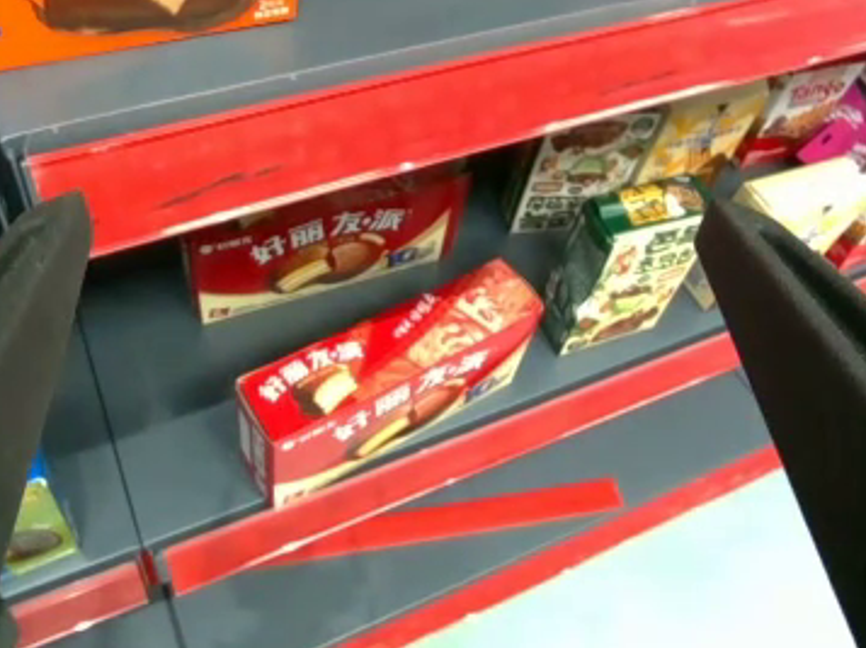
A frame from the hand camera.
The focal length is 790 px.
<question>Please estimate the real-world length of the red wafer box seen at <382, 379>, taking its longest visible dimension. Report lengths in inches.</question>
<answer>10.2 inches</answer>
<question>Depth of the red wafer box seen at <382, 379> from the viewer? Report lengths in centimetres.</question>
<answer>58.2 centimetres</answer>
